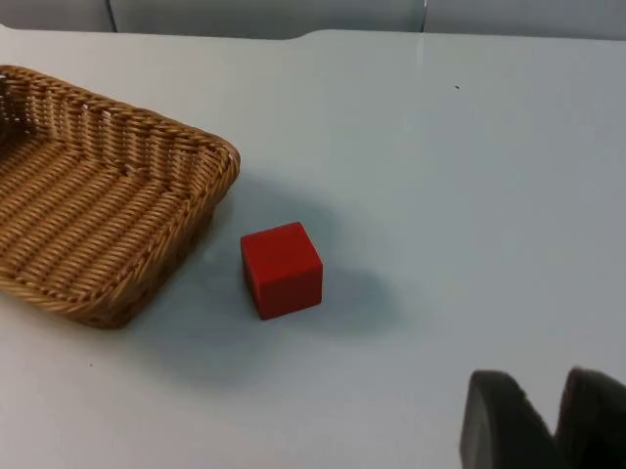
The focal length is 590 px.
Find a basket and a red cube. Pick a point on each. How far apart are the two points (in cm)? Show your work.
Basket: at (111, 186), depth: about 54.8 cm
Red cube: at (281, 259), depth: about 43.8 cm
Offset in the image plane: about 17.3 cm
Depth offset = 54.8 - 43.8 = 11.0 cm
Distance = sqrt(offset in the image plane^2 + depth offset^2) = sqrt(17.3^2 + 11.0^2) = 20.5 cm
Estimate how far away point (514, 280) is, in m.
0.489
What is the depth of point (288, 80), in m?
0.688
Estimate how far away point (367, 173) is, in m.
0.579
